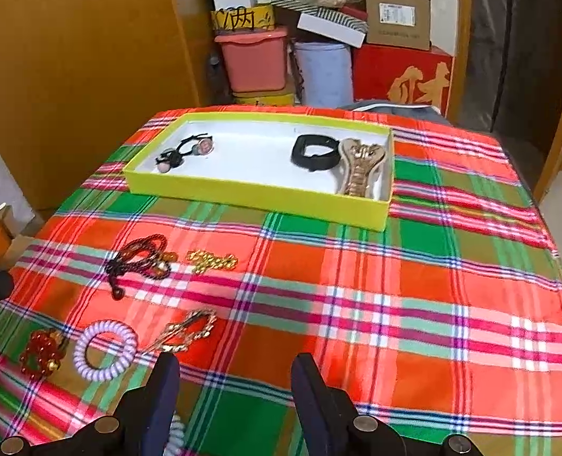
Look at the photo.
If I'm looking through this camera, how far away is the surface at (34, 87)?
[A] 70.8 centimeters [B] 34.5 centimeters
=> A
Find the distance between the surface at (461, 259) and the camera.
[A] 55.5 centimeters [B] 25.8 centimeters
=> B
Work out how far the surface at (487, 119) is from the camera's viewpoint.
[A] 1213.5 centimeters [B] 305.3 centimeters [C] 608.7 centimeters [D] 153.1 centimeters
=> D
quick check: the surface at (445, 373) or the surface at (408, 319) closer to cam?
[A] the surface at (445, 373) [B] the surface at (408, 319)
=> A
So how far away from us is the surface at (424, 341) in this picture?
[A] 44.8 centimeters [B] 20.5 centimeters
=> B
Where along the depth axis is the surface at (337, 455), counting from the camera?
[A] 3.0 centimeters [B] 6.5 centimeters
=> B
